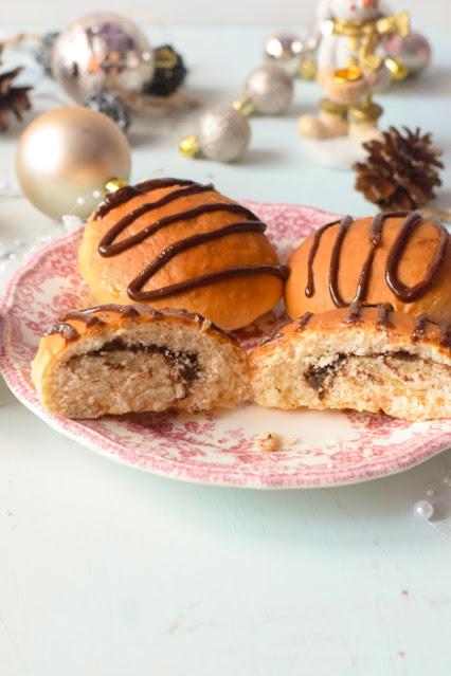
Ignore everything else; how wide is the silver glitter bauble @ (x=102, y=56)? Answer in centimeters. 6.2 cm.
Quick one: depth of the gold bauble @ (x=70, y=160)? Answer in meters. 0.770 m.
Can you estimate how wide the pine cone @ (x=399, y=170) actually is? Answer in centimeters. 4.8 cm.
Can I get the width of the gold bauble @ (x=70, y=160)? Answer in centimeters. 6.1 cm.
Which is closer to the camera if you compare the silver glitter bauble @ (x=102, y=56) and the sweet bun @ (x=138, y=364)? The sweet bun.
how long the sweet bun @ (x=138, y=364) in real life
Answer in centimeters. 9.0 cm.
